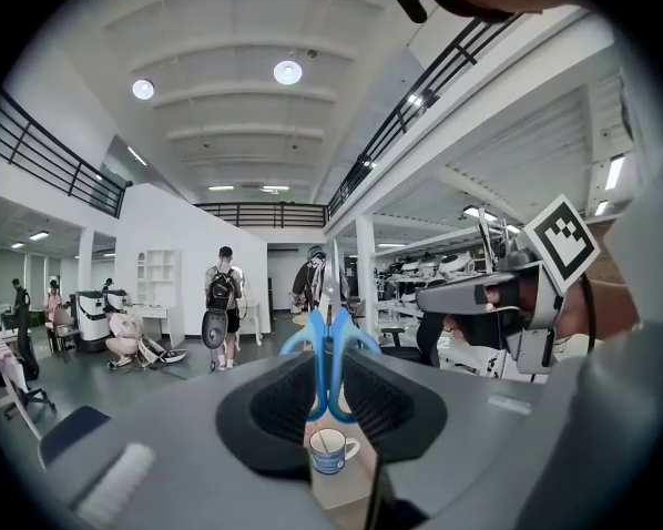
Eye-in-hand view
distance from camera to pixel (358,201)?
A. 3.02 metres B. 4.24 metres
A
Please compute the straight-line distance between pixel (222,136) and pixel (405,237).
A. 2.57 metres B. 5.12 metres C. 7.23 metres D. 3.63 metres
C
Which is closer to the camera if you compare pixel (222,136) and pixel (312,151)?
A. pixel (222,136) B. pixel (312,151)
A
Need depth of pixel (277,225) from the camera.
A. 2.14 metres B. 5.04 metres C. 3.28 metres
B
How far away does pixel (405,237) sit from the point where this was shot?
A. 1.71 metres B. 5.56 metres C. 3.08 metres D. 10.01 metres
B
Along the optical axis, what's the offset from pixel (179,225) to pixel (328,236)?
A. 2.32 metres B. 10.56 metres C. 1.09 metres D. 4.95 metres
A
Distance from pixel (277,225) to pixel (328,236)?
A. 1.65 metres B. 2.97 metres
A
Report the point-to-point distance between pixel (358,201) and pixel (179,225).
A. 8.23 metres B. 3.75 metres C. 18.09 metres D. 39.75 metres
B
